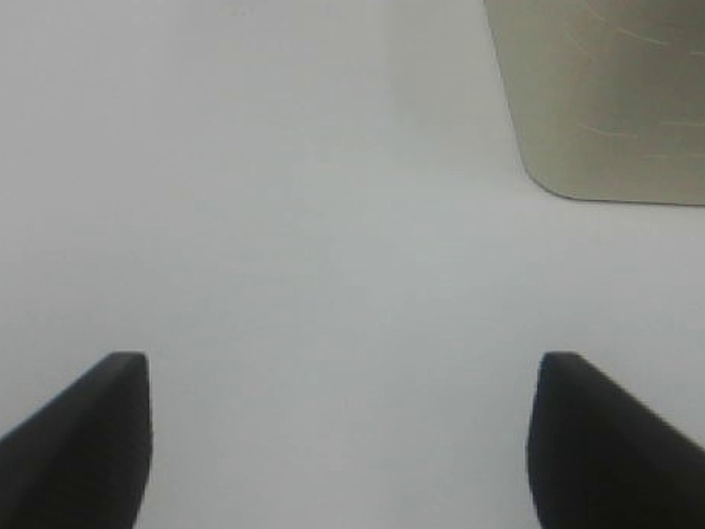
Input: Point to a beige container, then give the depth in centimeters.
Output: (650,69), 40.0 centimeters
